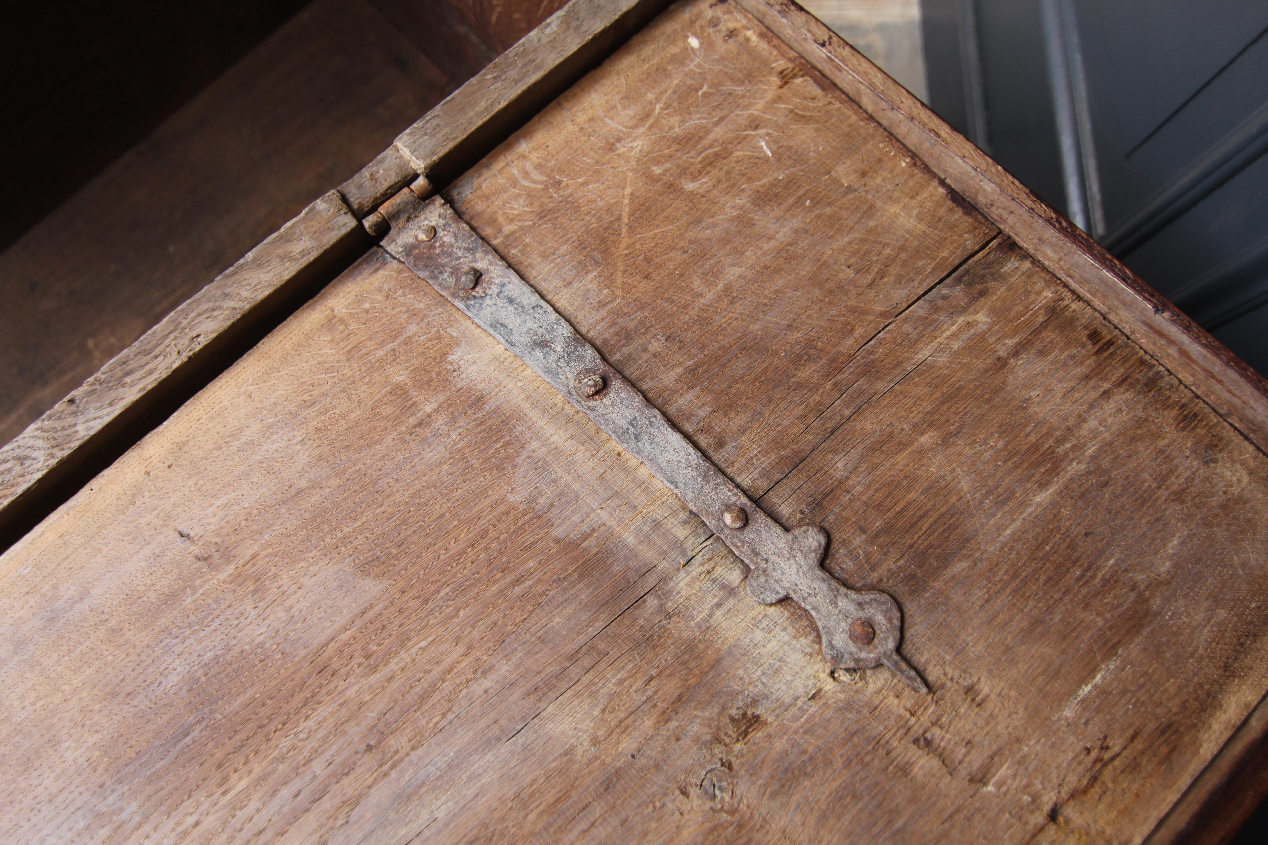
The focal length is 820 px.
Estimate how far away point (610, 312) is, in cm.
33.4
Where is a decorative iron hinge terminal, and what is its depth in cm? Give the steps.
Location: (644, 433)
Edges: (390, 202), (926, 692)
Size in pixels = sqrt((926 - 390)^2 + (692 - 202)^2) = 726 px
Real size ≈ 28.0 cm
Depth = focal length * real size / size in pixels = 820 * 28.0 / 726 = 31.6 cm
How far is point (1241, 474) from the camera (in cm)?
30.8
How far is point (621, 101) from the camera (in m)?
0.360
